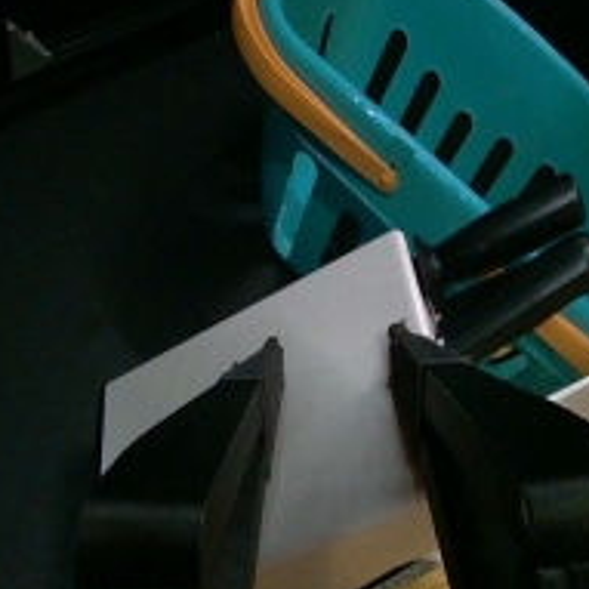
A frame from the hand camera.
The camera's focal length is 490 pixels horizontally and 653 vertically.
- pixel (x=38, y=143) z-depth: 30.1 centimeters.
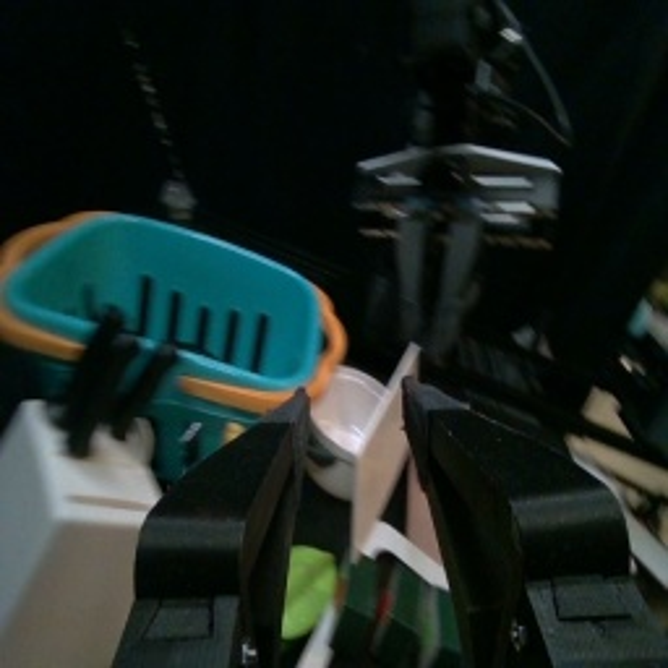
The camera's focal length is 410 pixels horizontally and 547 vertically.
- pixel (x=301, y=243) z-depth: 75.5 centimeters.
